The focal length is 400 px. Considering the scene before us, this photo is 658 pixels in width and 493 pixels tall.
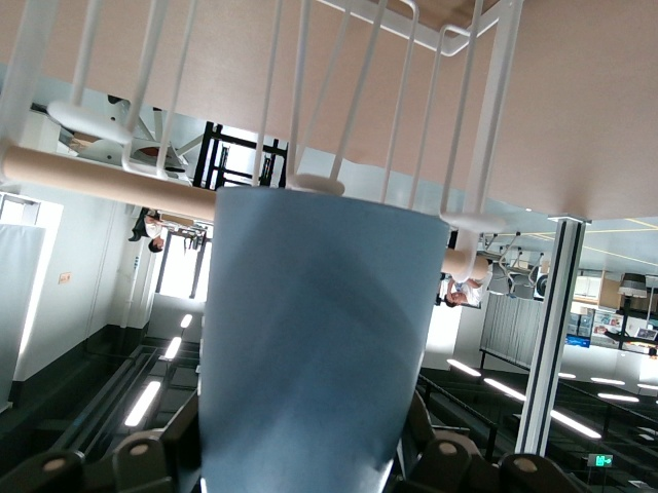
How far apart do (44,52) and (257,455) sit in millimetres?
184

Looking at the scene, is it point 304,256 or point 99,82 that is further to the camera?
point 99,82

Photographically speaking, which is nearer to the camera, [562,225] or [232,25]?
[232,25]

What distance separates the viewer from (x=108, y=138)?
131 millimetres

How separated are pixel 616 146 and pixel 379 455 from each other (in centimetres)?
45.1

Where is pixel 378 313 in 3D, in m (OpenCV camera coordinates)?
(0.013, 0.017, 0.111)

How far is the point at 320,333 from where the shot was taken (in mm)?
108

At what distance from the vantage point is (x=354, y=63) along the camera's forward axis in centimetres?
35.4

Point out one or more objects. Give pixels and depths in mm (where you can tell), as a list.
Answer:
- rack (307, 102)
- cup (307, 348): 109 mm
- wooden dowel (102, 183): 163 mm

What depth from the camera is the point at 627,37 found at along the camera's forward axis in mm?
257

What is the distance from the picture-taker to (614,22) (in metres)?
0.246

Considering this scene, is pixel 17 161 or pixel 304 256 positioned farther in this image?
pixel 17 161

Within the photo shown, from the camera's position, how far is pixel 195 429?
0.130 m

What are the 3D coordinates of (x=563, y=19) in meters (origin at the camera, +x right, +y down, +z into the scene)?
(0.147, -0.147, 0.250)

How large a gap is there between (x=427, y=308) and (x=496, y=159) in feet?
1.588

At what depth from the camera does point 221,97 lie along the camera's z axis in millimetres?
500

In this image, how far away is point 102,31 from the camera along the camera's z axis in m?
0.384

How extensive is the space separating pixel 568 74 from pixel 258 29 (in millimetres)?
250
